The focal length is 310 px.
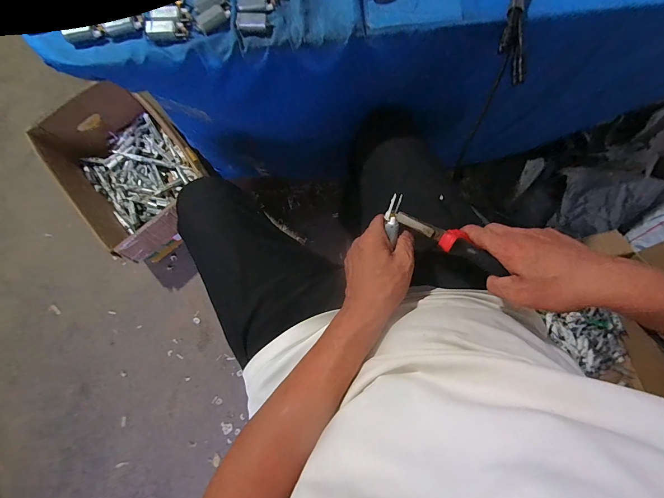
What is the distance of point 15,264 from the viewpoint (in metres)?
0.943

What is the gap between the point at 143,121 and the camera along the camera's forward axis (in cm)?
99.0

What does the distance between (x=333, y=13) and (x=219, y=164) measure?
49.3 cm

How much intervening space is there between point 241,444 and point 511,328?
0.283 meters

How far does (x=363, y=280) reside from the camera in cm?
32.9

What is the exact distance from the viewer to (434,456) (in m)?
0.218

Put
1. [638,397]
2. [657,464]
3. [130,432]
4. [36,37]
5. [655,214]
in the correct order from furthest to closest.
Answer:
[130,432] > [655,214] > [36,37] > [638,397] > [657,464]

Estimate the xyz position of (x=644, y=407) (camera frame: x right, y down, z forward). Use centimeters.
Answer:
(21.5, 10.9, 21.5)

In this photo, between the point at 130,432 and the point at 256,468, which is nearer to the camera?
the point at 256,468

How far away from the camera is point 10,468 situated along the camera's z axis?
32.79 inches

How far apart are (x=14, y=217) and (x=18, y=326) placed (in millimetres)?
329

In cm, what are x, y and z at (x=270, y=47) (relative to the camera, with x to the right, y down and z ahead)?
(-7.5, -24.6, 38.2)

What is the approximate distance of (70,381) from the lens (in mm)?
899

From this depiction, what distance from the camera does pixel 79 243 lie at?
94.7 cm

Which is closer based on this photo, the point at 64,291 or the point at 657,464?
the point at 657,464

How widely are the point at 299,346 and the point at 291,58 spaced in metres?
0.363

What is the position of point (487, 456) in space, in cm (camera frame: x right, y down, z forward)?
(10.2, 13.6, 20.5)

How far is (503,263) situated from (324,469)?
0.793 feet

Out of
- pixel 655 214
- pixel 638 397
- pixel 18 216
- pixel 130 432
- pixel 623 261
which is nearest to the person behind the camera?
pixel 638 397

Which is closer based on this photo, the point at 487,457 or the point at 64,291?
the point at 487,457

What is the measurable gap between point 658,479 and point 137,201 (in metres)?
1.119

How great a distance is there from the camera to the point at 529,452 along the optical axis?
195 millimetres

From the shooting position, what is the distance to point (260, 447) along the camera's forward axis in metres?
0.268
